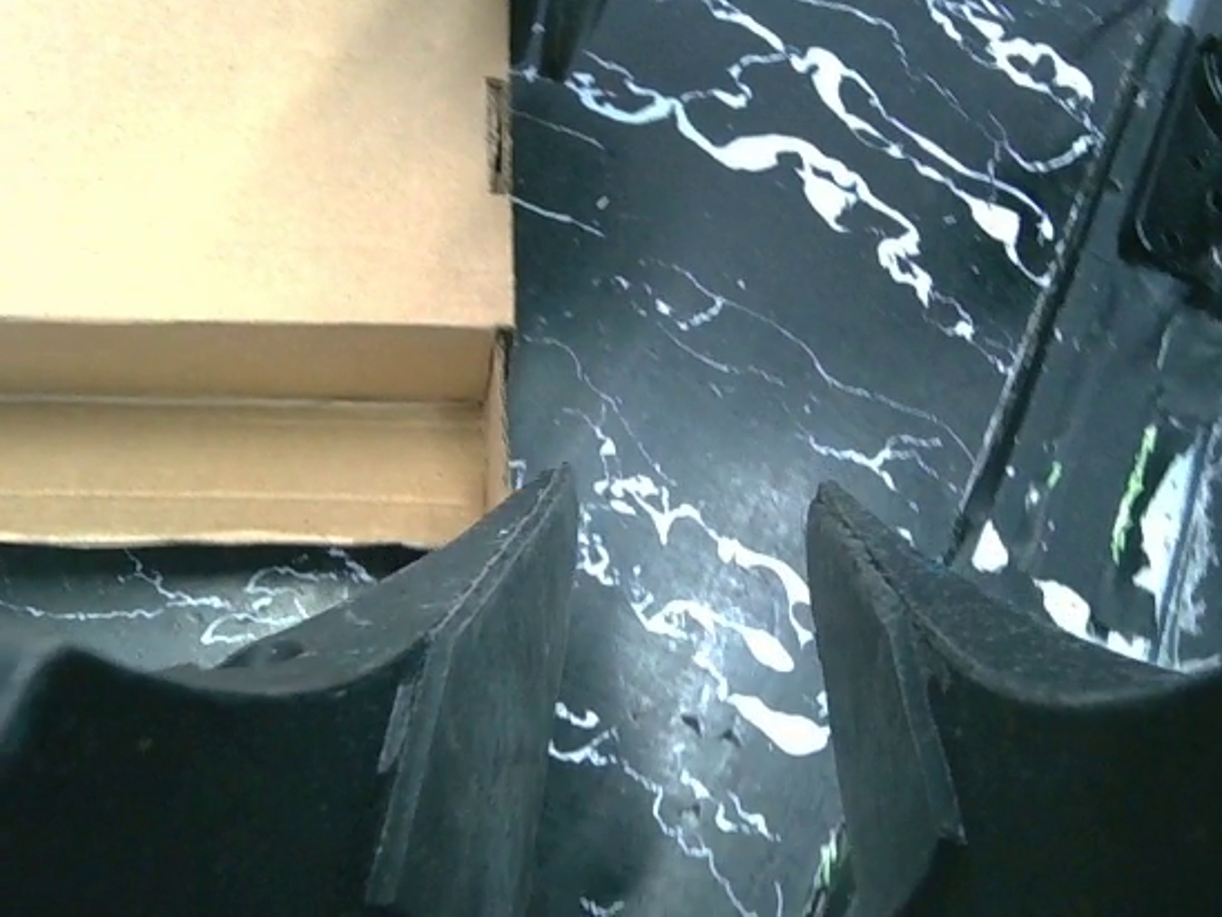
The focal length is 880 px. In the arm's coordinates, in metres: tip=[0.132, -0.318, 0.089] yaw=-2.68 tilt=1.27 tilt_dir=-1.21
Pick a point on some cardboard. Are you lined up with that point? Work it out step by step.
Cardboard: pixel (259, 268)
Going straight down, the gripper lands at: (598, 574)
Error right in the picture ≈ -0.078 m
Error up in the picture ≈ 0.045 m
Picture right, in the arm's axes = (cos(yaw), sin(yaw)) = (cos(-2.68), sin(-2.68)) = (-0.895, -0.445)
Picture up, in the arm's axes = (-sin(yaw), cos(yaw)) = (0.445, -0.895)
Move = error right × picture right + error up × picture up = -0.078 × (-0.895, -0.445) + 0.045 × (0.445, -0.895) = (0.090, -0.006) m
Target = tip + move = (0.132, -0.318) + (0.090, -0.006) = (0.222, -0.324) m
Distance to move = √(0.090² + (-0.006)²) = 0.090 m
Lined up (within 0.02 m)? 0.090 ≥ 0.02, so no
